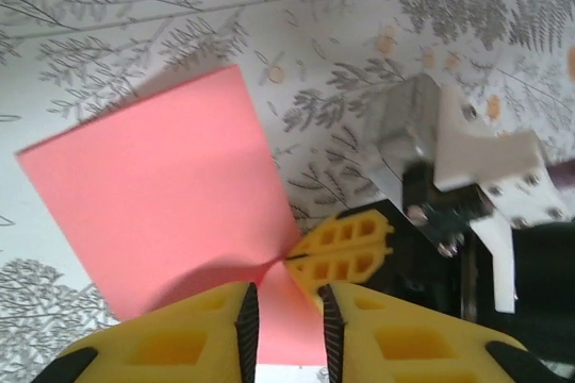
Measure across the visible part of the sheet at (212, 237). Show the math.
Actual size: about 10.1 cm
Opposite edges: (95, 282), (289, 209)
Size in the image = sqrt((289 - 95)^2 + (282 - 209)^2) = 207 px
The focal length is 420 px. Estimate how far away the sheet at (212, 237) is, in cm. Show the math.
Depth = focal length * actual size / size in the image = 420 * 10.1 / 207 = 20.5 cm
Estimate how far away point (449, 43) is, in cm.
31.5
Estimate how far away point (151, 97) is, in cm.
18.6
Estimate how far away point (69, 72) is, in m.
0.17
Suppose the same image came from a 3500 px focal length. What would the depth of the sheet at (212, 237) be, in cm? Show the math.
Depth = focal length * actual size / size in the image = 3500 * 10.1 / 207 = 170.8 cm
